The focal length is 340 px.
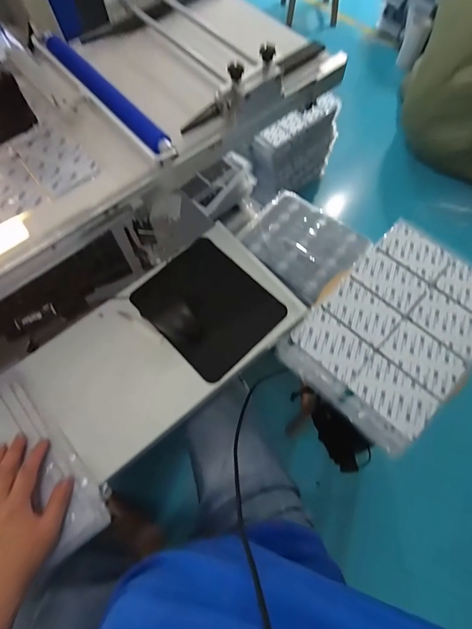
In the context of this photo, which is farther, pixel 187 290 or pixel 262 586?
pixel 187 290

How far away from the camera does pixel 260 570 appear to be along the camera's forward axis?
308mm

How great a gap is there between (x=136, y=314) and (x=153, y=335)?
0.051m

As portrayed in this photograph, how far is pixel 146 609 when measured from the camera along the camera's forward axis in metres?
0.325

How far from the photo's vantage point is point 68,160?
50.0cm

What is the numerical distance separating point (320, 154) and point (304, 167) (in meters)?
0.101

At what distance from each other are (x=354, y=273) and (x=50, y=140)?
540 mm

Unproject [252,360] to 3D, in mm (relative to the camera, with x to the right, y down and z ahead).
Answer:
(26, 74, 555)

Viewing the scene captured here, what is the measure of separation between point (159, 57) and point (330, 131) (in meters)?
0.933

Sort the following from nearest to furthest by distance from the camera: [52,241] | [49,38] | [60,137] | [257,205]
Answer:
1. [52,241]
2. [60,137]
3. [49,38]
4. [257,205]

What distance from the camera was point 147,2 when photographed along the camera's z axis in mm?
604

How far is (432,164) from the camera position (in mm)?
1534

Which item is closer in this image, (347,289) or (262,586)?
(262,586)

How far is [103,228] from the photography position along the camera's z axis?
49.5 centimetres

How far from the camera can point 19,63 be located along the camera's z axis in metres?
0.549

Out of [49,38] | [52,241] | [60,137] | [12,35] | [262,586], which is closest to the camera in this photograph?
[262,586]

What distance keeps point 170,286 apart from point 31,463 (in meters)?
0.323

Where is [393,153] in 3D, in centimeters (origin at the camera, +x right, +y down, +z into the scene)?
(79.0, -80.4, 170.7)

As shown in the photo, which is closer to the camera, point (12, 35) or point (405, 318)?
point (405, 318)

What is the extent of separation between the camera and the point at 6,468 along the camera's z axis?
452 mm

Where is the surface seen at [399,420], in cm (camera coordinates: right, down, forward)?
(24.6, 16.0, 51.4)

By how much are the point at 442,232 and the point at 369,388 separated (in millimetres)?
1441

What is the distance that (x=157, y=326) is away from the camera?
1.845 feet
